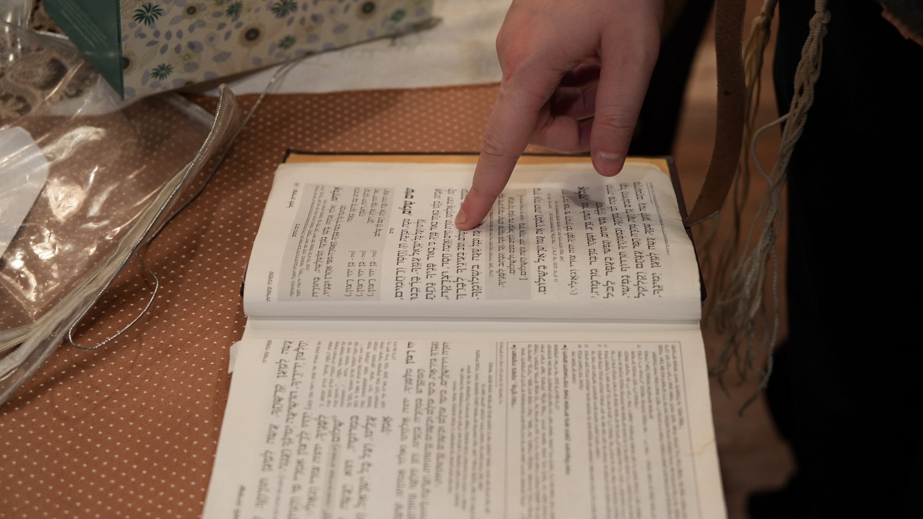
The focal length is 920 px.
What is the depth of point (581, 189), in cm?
49.1
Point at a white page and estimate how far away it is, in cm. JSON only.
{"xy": [480, 266], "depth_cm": 44.4}
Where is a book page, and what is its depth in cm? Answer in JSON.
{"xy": [469, 427], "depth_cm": 40.2}
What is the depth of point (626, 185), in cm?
49.1
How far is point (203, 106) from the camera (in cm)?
55.8
